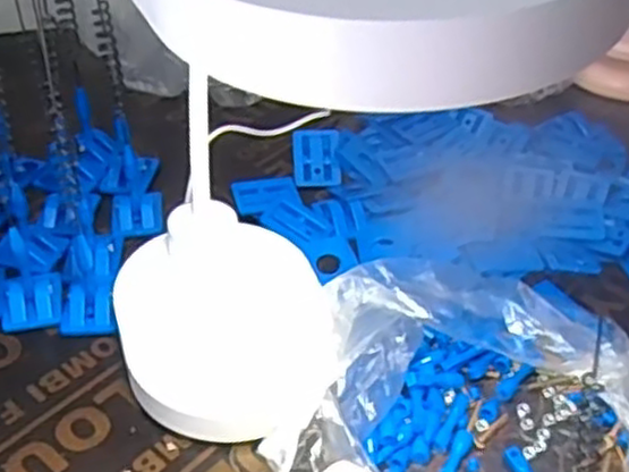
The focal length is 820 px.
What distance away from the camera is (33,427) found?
17.41 inches

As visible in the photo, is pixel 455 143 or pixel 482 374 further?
pixel 455 143

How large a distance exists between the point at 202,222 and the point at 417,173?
7.50 inches

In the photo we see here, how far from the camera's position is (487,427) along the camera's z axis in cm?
44.3

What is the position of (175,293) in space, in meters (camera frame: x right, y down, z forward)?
(-0.083, 0.034, 0.485)

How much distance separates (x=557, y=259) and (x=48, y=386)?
0.323 metres

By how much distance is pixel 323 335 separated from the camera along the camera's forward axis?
469mm

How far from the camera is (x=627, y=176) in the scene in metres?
0.594

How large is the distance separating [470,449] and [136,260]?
22.7 centimetres

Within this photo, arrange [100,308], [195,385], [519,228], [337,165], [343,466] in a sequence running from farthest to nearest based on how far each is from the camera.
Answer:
[337,165], [519,228], [100,308], [195,385], [343,466]

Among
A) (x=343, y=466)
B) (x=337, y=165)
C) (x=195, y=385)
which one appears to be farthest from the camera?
(x=337, y=165)

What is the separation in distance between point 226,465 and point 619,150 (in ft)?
1.356

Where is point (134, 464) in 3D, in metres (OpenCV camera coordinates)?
(-0.094, 0.119, 0.424)

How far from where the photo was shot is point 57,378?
1.535ft

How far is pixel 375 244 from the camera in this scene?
556mm

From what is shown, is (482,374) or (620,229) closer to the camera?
(482,374)

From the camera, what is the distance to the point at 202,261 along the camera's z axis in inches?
19.81

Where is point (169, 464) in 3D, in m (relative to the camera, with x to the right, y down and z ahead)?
(-0.075, 0.119, 0.425)

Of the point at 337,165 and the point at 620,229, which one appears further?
the point at 337,165

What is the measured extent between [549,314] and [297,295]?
0.152 m

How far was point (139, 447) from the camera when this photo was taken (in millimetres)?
433

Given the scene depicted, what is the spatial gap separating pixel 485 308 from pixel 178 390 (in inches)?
7.20

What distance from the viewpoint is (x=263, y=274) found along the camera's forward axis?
502 mm
